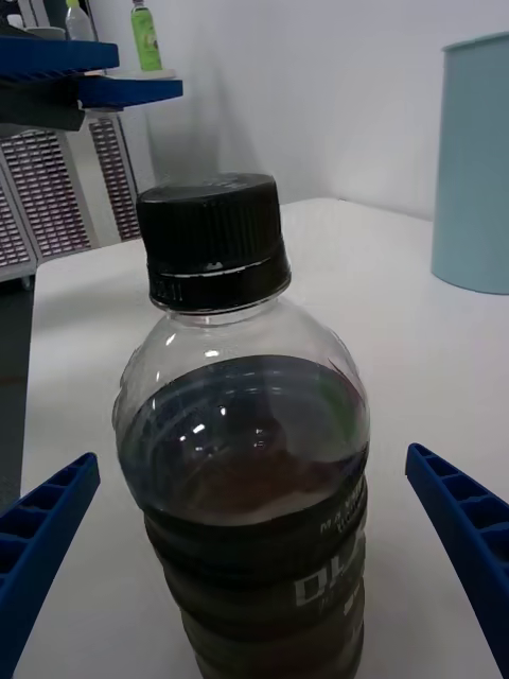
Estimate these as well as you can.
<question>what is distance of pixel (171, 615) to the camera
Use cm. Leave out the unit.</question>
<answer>18.6</answer>
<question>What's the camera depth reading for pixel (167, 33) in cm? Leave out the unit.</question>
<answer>149.9</answer>
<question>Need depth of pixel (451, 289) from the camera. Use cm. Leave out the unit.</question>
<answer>44.1</answer>
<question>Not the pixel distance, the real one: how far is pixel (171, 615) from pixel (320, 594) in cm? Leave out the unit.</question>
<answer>11.1</answer>
